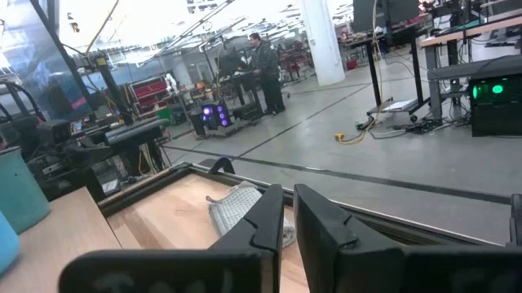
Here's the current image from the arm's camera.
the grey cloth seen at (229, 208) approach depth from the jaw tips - 0.315 m.
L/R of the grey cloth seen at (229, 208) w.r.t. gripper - Left.
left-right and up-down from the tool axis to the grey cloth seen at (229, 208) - 0.069 m to the left and 0.217 m down.
